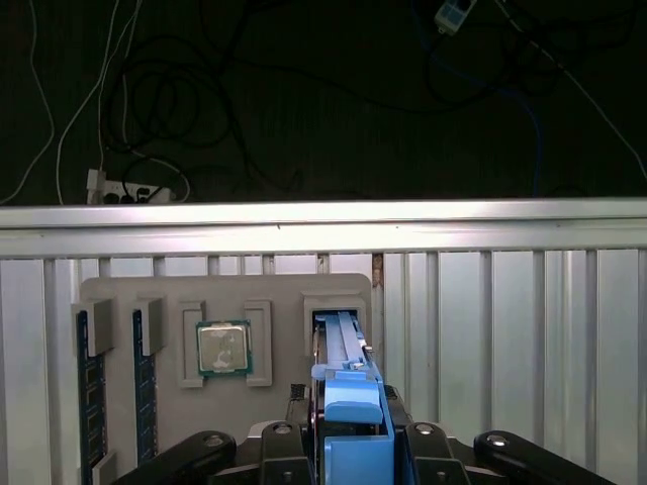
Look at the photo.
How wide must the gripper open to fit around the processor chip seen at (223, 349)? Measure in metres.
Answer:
Probably around 0.035 m.
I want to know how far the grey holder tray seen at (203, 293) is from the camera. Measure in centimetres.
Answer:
About 28.2 cm from the camera.
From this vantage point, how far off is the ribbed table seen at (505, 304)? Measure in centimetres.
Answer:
I'd estimate 29.6 cm.
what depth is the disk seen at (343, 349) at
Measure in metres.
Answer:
0.184 m.
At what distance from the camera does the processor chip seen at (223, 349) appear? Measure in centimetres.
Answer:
27.2 cm or so.
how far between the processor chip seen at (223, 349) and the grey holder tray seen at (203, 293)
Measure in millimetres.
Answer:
Around 42 mm.
